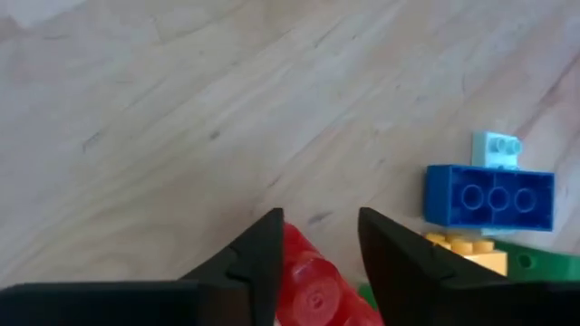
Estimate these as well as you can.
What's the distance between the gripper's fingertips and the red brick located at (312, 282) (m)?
0.027 m
